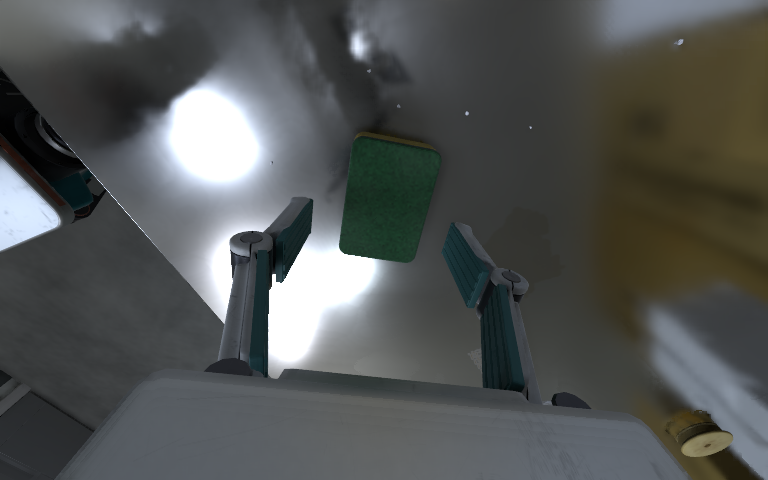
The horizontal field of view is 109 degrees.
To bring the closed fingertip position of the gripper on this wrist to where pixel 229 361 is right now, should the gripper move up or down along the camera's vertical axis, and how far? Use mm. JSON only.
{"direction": "down", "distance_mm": 26}

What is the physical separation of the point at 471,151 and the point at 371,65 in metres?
0.099

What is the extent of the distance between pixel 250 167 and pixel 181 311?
1.376 meters

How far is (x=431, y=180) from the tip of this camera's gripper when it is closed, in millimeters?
64

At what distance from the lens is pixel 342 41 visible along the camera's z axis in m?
0.190

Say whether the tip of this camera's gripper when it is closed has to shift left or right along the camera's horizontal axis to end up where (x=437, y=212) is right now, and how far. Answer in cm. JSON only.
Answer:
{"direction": "right", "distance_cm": 5.0}

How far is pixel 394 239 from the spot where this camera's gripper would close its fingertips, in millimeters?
54

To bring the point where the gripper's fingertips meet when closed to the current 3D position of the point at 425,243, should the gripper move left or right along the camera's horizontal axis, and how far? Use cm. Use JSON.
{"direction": "right", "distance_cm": 4.1}

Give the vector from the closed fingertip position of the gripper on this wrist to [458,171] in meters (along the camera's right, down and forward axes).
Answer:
(0.064, -0.056, 0.061)

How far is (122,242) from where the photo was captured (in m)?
1.097

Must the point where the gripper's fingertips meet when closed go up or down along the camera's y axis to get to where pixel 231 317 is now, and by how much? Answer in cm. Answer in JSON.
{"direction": "down", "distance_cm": 2.7}

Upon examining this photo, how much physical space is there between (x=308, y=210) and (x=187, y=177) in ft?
0.458

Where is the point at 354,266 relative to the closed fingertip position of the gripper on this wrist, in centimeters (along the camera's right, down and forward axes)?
(-2.7, 2.8, 10.2)

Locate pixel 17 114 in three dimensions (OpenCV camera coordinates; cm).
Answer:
(-58.6, -20.1, 44.5)

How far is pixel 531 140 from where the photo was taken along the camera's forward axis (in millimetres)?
223

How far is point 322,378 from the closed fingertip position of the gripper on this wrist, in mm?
120

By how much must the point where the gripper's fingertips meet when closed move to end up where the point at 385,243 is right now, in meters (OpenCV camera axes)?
(0.003, 0.005, 0.054)

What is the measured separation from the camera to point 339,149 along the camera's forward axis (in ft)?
0.730

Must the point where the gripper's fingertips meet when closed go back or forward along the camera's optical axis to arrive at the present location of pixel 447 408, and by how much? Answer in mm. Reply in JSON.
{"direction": "back", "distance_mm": 123}

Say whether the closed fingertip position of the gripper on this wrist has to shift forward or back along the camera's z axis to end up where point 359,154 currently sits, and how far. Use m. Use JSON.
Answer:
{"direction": "forward", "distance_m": 0.021}
